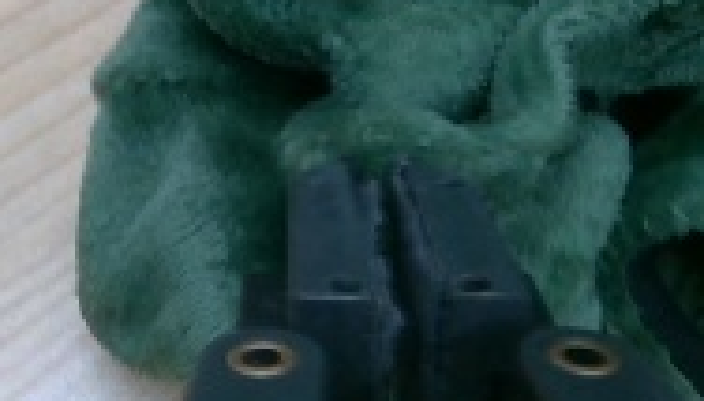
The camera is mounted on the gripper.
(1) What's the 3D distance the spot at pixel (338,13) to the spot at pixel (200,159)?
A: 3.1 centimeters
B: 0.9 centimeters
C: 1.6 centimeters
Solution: A
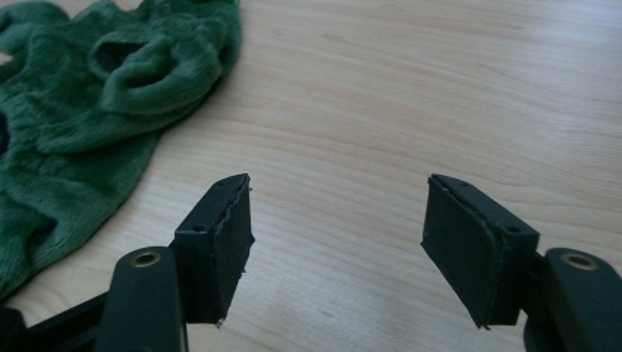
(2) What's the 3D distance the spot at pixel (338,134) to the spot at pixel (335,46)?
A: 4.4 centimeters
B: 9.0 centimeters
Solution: B
